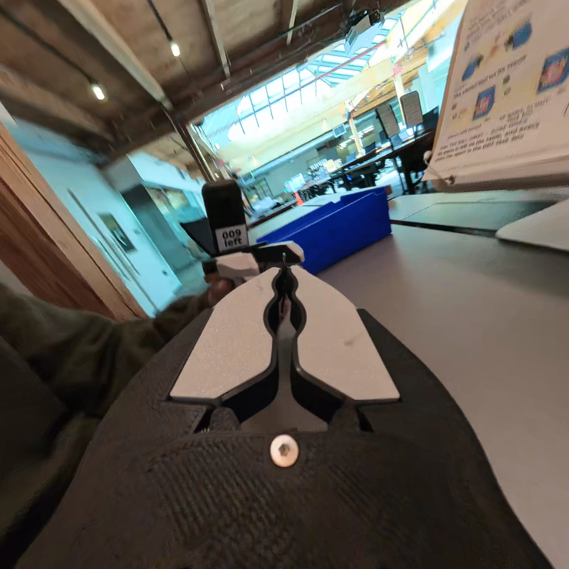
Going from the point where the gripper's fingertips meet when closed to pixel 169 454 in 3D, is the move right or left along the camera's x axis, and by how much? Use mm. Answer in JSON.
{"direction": "left", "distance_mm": 24}

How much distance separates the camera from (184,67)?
397.8 centimetres

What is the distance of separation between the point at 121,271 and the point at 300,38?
5183 millimetres

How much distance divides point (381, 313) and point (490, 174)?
178mm

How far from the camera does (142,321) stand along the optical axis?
393 millimetres

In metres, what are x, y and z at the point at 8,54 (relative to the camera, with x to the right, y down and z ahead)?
(-2.990, -2.487, 2.583)

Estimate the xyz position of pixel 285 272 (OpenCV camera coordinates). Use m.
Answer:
(0.000, -0.006, 0.126)

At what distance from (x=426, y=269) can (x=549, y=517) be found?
27.5 cm

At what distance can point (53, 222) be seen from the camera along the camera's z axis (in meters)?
0.771

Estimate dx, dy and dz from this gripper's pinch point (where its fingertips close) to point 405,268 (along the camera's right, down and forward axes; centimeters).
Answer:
(18.7, -1.7, 22.4)

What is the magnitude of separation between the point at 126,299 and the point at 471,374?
1.063m

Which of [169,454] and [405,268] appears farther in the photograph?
[405,268]

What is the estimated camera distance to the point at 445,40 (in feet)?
16.122

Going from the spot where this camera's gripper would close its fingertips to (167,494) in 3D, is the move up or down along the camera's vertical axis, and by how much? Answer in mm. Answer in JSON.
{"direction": "down", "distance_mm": 47}

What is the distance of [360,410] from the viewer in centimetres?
6.2

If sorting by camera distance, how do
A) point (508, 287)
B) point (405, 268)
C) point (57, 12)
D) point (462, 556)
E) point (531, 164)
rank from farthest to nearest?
point (57, 12) > point (405, 268) > point (508, 287) > point (531, 164) > point (462, 556)

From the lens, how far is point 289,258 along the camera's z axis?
195mm

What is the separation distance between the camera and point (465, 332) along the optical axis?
0.716 ft

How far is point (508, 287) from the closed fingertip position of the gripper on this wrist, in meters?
0.250

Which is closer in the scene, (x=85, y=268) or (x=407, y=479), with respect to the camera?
(x=407, y=479)

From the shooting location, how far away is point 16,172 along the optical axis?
2.397ft

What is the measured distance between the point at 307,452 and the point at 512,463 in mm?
158

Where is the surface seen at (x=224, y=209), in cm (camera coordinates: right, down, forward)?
(-7.1, -8.9, 28.3)

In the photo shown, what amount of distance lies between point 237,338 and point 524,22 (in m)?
0.383

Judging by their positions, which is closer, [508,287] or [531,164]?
[531,164]

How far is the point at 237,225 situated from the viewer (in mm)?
299

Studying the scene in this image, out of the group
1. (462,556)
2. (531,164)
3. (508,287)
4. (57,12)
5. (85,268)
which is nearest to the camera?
(462,556)
